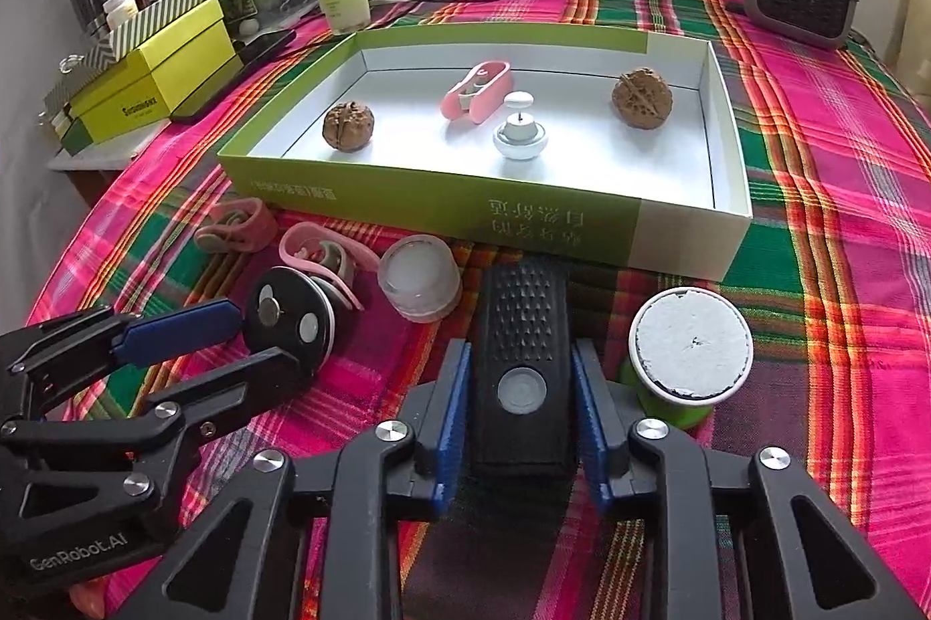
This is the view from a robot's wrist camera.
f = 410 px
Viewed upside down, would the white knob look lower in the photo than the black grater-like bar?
yes
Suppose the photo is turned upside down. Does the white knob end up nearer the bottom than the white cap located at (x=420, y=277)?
yes
